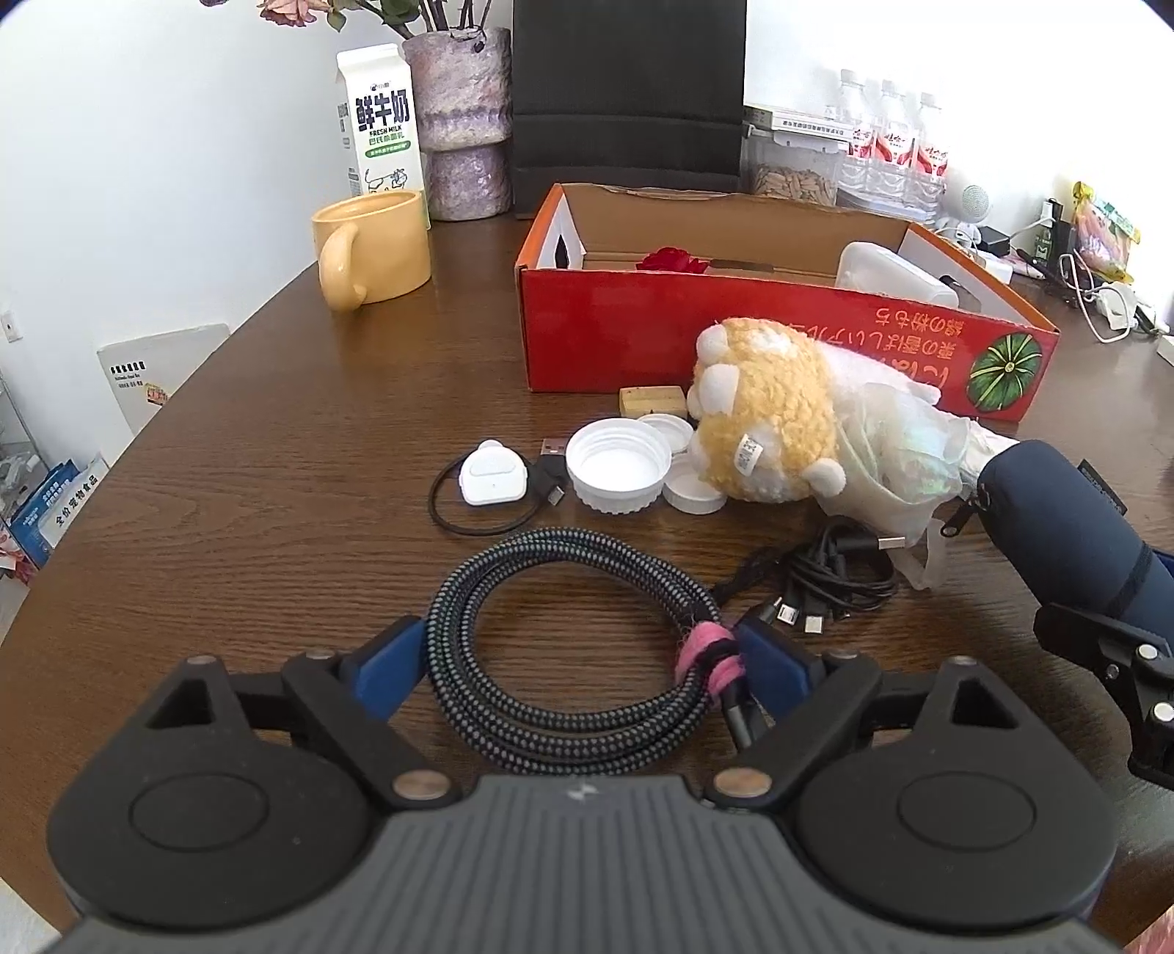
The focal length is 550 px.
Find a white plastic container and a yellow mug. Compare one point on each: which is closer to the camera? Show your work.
White plastic container: at (617, 459), depth ≈ 21.0 cm
Yellow mug: at (368, 240), depth ≈ 36.2 cm
Compare the depths: 21.0 < 36.2
Closer to the camera: white plastic container
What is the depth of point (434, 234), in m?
0.551
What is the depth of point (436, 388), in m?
0.299
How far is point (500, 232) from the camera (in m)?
0.536
